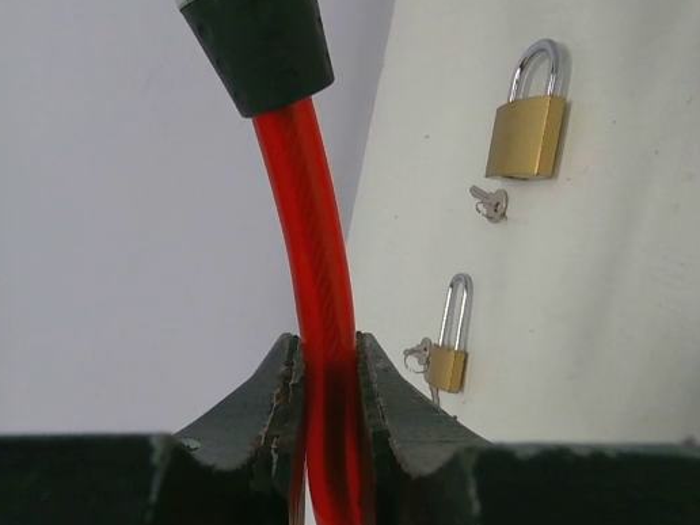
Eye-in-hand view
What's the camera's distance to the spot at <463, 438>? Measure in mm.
78 millimetres

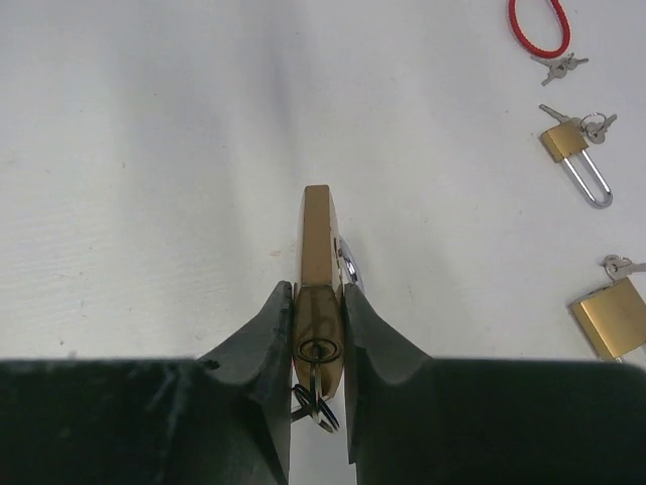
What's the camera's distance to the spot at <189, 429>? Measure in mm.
33 millimetres

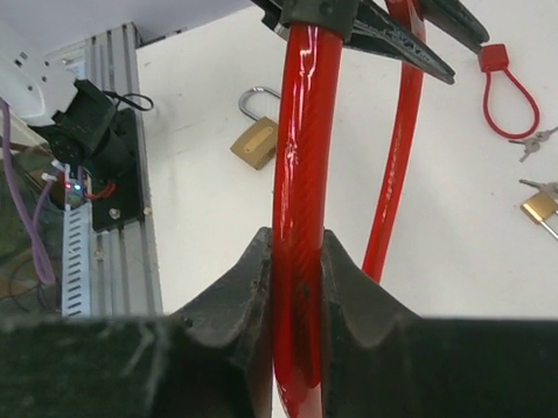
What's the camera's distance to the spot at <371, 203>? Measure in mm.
526 millimetres

